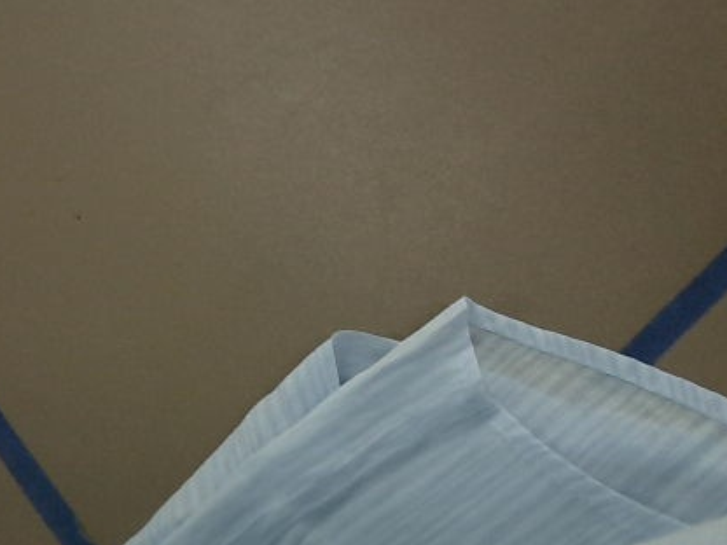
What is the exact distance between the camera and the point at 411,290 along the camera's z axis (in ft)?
0.91

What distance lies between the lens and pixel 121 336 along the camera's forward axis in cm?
29.3

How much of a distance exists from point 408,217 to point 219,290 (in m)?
0.07

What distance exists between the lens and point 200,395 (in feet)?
0.91

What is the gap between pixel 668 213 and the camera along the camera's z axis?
0.27 m

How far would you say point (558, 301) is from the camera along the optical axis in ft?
0.88

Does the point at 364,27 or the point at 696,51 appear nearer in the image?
the point at 696,51

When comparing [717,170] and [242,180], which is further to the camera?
[242,180]

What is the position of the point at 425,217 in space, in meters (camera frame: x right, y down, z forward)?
(0.022, -0.019, 0.289)

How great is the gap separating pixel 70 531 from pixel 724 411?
0.698 feet

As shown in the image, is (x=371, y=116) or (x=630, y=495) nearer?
(x=630, y=495)

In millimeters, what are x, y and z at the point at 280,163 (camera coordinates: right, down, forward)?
(-32, -42, 310)

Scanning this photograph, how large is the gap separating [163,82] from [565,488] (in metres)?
0.22

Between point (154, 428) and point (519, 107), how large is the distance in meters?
0.17

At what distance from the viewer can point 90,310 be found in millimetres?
300

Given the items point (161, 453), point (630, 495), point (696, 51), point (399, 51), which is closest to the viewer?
point (630, 495)

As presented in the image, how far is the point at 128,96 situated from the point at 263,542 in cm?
19.4

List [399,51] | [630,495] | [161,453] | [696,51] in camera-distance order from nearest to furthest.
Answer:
[630,495] → [161,453] → [696,51] → [399,51]

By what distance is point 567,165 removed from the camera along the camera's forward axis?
0.29m

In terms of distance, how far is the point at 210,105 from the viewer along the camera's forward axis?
327mm

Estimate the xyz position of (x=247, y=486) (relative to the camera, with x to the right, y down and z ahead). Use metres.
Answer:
(-0.037, 0.068, 0.253)

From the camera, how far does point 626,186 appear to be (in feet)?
0.92

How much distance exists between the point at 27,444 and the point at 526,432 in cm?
17.6
